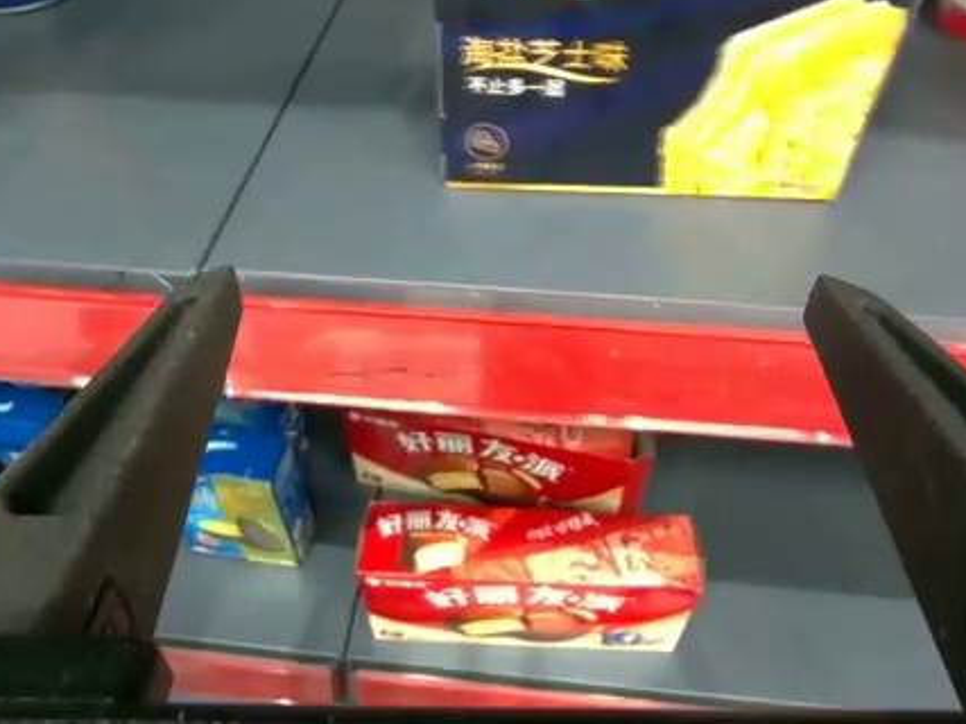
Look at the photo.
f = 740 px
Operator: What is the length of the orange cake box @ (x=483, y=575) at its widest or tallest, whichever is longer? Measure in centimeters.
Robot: 22.5 cm
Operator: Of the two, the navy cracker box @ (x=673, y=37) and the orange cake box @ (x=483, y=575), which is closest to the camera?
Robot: the navy cracker box
